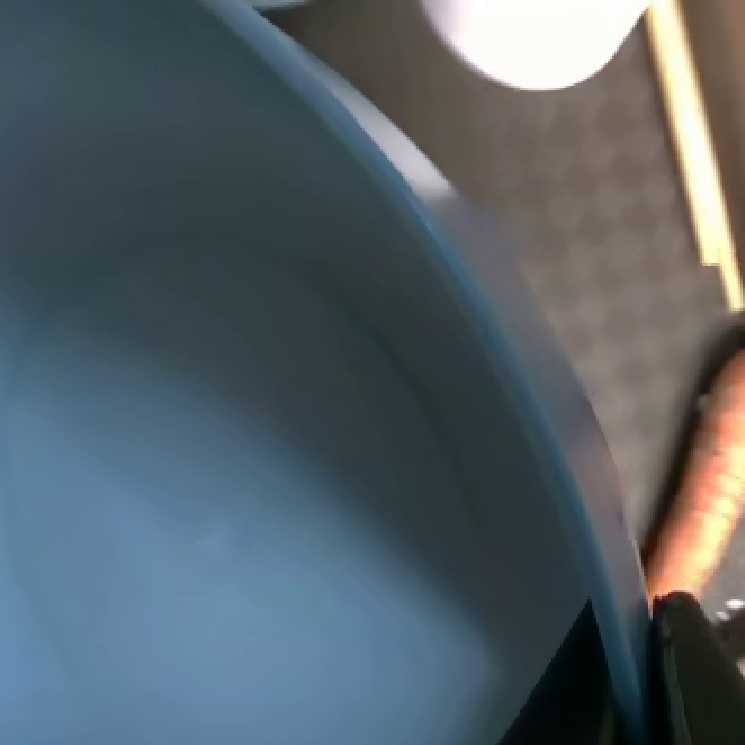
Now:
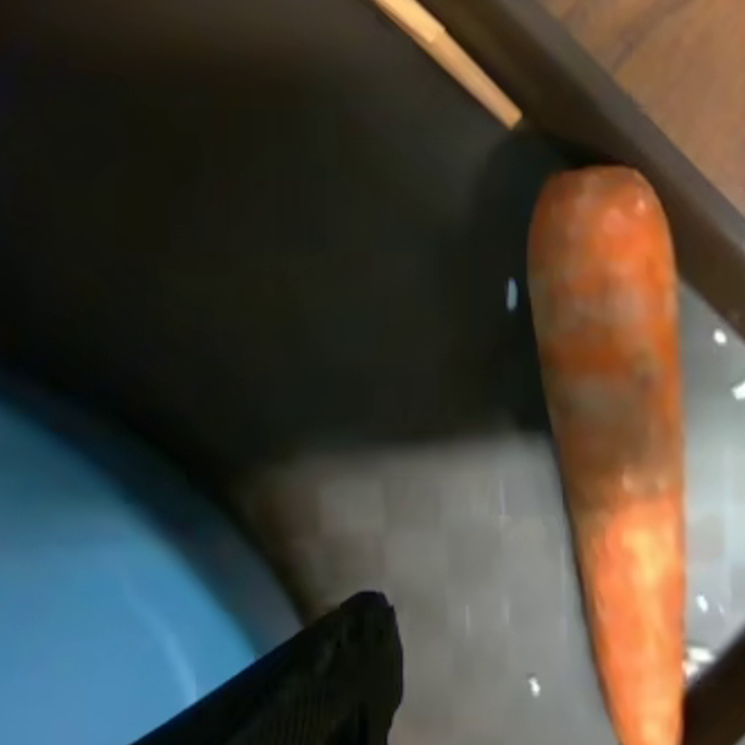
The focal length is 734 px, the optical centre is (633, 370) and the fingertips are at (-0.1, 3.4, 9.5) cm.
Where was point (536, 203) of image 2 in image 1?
[739, 354]
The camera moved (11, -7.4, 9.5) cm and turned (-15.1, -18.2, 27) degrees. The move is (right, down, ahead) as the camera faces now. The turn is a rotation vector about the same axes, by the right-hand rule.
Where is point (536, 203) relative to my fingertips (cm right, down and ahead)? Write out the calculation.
In image 1: (739, 354)
Lens distortion: small
Corrected for the turn = (739, 354) rotated by (15.1, 18.2, -27) degrees = (930, 33)
Disparity in x = 930 − 536 = 394 px
Pixels from centre = 930 − 633 = 297 px
Depth = (focal length × move right − pixels from centre × move ahead) ÷ disparity = (734 × 11 − 297 × 9.5) ÷ 394 = (8074 − 2821.5) ÷ 394 = 5252.5 ÷ 394 = 13.3 cm
Right of the camera = (x − centre x) × depth ÷ focal length = (536 − 633) × 13.3 ÷ 734 = -1.8 cm
Down from the camera = (y − centre y) × depth ÷ focal length = (203 − 370) × 13.3 ÷ 734 = -3.0 cm
Offset = (right, down, depth) − fingertips = (-1.8, -3.0, 13.3) − (-0.1, 3.4, 9.5) = (-1.7, -6.4, 3.8) cm
If I closed now, would that point be between the fingertips? no
